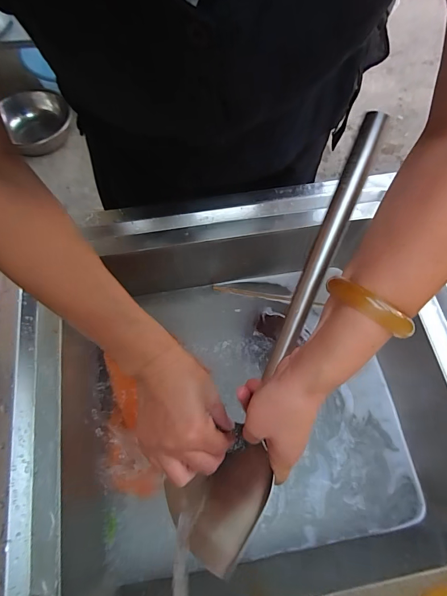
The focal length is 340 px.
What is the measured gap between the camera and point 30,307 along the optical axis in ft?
1.382

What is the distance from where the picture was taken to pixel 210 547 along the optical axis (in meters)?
0.309

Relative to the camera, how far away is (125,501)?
1.587ft

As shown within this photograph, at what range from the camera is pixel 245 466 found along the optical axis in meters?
0.342

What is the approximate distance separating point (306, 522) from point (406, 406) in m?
0.221

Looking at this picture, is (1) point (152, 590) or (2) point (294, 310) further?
(1) point (152, 590)

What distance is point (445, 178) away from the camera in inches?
8.90

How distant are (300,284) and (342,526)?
0.371 meters

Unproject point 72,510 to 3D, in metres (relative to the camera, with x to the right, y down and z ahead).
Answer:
(-0.166, 0.234, 0.375)

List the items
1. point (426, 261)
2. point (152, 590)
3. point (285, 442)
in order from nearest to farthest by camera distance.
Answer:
1. point (426, 261)
2. point (285, 442)
3. point (152, 590)

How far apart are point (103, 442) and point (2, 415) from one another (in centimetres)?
16.8

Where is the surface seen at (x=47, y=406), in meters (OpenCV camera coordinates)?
(-0.197, 0.121, 0.383)

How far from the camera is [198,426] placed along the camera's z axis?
0.961 ft

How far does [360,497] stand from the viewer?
0.485 metres

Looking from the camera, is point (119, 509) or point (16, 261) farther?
point (119, 509)

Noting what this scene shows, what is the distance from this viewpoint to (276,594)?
417mm

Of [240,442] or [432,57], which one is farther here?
[432,57]

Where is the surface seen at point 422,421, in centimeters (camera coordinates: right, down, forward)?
(27.7, 17.2, 47.6)

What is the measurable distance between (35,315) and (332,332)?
34.9cm

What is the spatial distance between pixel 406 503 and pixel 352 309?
394mm

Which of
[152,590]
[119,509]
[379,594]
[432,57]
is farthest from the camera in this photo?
[432,57]

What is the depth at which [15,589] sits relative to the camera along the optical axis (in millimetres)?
320

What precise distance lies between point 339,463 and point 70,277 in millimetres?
456
